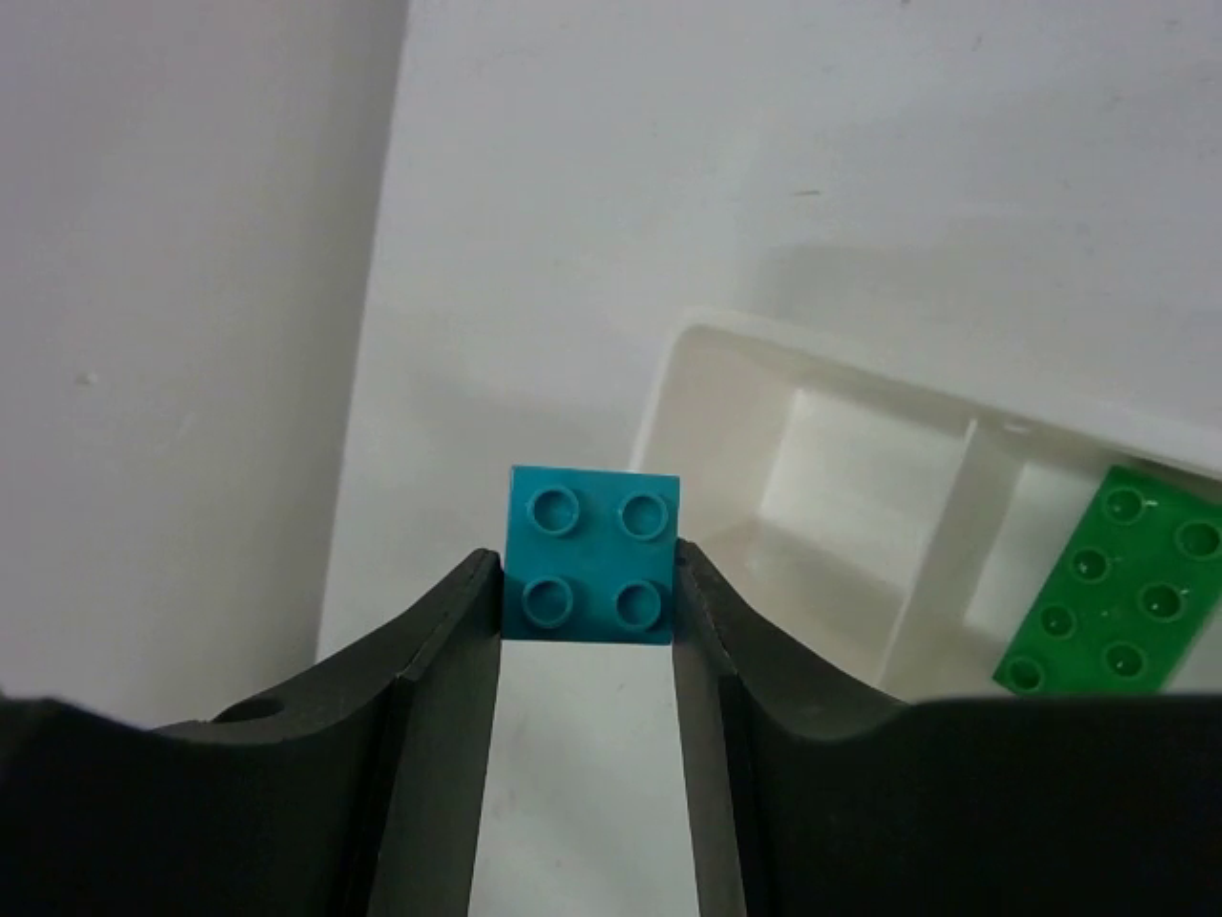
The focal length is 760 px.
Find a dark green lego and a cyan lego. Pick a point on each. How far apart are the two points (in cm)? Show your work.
Dark green lego: at (1131, 591), depth ≈ 17.2 cm
Cyan lego: at (592, 535), depth ≈ 14.3 cm
Offset in the image plane ≈ 12.4 cm
Depth offset = 17.2 - 14.3 = 2.9 cm
Straight-line distance = sqrt(offset in the image plane^2 + depth offset^2) = sqrt(12.4^2 + 2.9^2) = 12.7 cm
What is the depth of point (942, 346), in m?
0.227
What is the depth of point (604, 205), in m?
0.355
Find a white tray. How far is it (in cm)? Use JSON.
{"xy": [888, 507], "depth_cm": 23.3}
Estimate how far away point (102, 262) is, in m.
0.518
